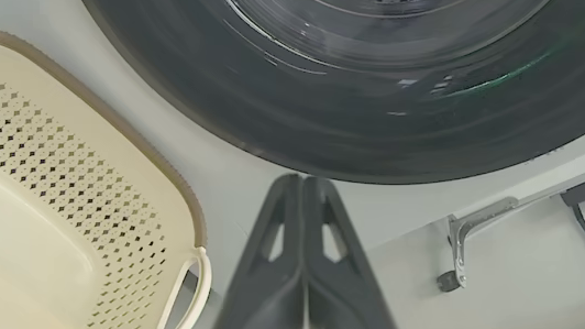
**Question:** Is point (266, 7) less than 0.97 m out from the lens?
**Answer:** yes

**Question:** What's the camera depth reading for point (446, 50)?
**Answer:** Approximately 0.391 m.

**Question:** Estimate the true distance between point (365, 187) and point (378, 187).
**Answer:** My estimate is 0.011 m.

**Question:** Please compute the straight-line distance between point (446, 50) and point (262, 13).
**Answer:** Roughly 0.139 m in a straight line.

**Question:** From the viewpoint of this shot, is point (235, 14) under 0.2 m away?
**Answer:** no

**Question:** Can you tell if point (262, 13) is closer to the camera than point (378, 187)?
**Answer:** yes

